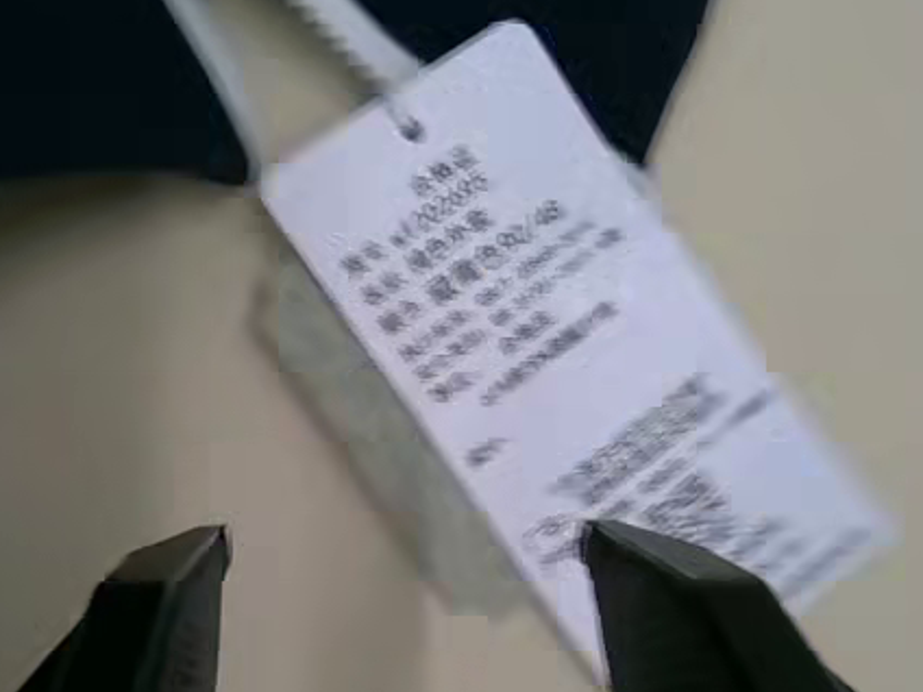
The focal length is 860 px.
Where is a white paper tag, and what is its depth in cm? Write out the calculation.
Location: (519, 292)
Edge pixels: (445, 455), (698, 270)
Size in the image = sqrt((698 - 445)^2 + (455 - 270)^2) = 313 px
Actual size: about 5.8 cm
Depth = focal length * actual size / size in the image = 860 * 5.8 / 313 = 15.9 cm
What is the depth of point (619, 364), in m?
0.151
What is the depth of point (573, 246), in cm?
15.2
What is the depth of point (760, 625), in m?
0.069
